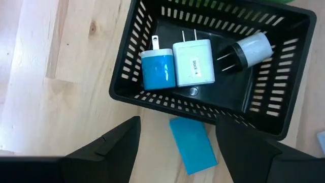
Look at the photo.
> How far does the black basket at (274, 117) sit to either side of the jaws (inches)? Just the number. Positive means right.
+3.5
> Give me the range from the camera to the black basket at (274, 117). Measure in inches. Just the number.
5.7
